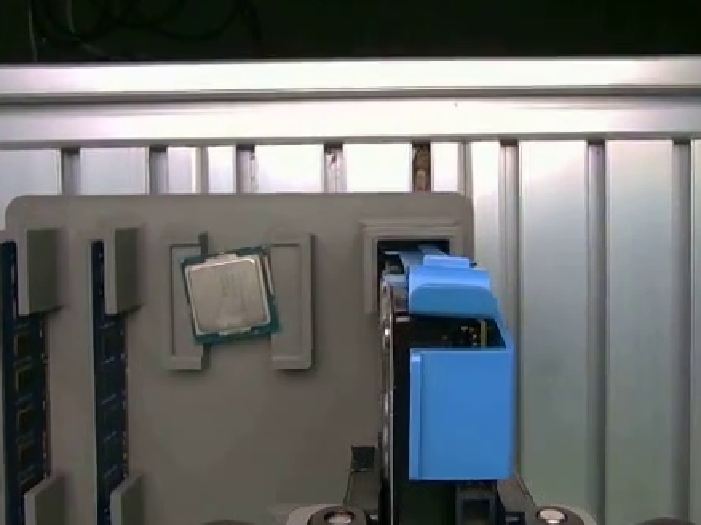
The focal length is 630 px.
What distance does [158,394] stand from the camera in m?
0.293

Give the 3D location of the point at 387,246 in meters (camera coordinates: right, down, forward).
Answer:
(0.016, -0.007, 0.267)

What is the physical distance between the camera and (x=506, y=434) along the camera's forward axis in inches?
4.66

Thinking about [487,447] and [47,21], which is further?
[47,21]

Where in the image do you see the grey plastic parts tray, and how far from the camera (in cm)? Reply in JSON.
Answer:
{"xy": [326, 446], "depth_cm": 29.0}

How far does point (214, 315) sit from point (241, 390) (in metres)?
0.039

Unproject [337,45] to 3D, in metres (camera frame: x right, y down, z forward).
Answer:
(-0.021, -0.375, 1.076)

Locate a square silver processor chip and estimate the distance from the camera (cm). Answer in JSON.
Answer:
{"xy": [230, 296], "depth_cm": 27.4}

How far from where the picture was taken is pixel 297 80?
0.283 meters

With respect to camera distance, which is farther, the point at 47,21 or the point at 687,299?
the point at 47,21

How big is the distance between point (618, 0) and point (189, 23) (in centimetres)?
74.9

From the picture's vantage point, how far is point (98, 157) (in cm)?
29.4

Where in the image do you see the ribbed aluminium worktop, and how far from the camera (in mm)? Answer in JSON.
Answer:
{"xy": [692, 319], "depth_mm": 281}

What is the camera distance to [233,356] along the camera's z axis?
28.9cm

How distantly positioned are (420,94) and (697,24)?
3.300 feet

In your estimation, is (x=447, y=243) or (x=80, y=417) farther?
(x=80, y=417)

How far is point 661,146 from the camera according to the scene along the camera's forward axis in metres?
0.275

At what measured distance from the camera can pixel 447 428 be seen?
0.119m

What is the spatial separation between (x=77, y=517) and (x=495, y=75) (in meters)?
0.274

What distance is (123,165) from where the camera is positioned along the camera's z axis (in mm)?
293
